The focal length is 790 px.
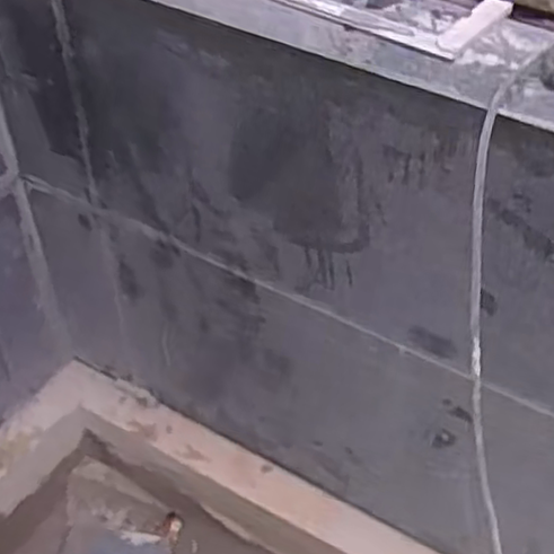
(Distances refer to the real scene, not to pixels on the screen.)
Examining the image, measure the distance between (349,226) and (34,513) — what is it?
995mm

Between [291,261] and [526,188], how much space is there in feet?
1.360

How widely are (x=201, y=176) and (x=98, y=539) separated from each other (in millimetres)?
927

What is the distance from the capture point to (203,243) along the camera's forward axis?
4.231ft

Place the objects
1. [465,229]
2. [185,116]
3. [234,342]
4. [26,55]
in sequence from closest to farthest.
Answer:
[465,229], [185,116], [26,55], [234,342]

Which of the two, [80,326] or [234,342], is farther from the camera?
[80,326]

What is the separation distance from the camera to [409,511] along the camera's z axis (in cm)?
144.6

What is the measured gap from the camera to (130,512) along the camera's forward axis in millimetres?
1768

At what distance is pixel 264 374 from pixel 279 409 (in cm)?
8.6

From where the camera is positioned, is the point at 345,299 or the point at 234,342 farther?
the point at 234,342

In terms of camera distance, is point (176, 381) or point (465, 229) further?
point (176, 381)

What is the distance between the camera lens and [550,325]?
3.220 ft

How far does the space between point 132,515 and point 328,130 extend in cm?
111.0

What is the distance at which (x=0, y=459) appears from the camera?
166.3 centimetres

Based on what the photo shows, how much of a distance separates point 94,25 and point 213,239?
361 millimetres

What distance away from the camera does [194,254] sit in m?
1.319

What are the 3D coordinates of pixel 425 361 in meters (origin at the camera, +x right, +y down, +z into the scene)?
(0.220, 0.125, 1.157)

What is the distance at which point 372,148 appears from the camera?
3.219 ft

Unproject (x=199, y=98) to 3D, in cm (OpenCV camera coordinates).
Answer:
(-10.7, -24.7, 110.6)

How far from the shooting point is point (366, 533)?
4.988 ft

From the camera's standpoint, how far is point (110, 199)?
1.370 meters

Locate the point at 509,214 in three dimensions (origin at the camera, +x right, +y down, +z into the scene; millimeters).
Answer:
(274, -73, 919)

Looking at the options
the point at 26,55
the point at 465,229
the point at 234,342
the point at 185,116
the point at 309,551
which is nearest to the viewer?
the point at 465,229
